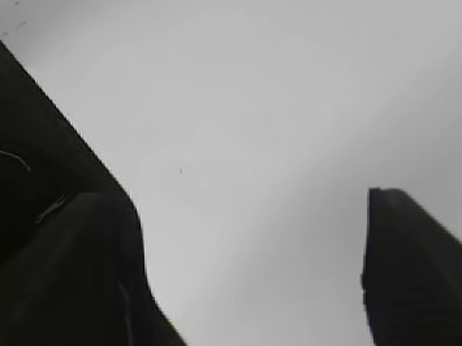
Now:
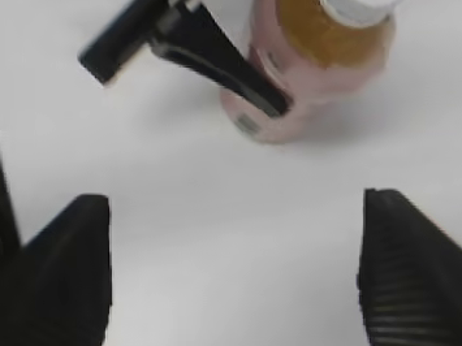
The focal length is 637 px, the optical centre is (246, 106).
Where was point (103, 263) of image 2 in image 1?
on the gripper
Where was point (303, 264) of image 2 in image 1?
out of view
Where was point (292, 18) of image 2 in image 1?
out of view
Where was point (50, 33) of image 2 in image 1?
out of view
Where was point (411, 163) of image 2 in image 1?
out of view
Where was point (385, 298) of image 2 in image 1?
on the gripper
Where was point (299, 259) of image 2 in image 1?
out of view
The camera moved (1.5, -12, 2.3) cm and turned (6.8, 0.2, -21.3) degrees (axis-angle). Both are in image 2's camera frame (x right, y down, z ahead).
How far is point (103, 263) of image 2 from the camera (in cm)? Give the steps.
Match in image 1: it moves with the camera, so can't triangulate
Depth ≈ 10.9 cm
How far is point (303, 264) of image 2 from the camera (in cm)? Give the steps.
Match in image 1: out of view, so can't triangulate
Depth ≈ 40.9 cm
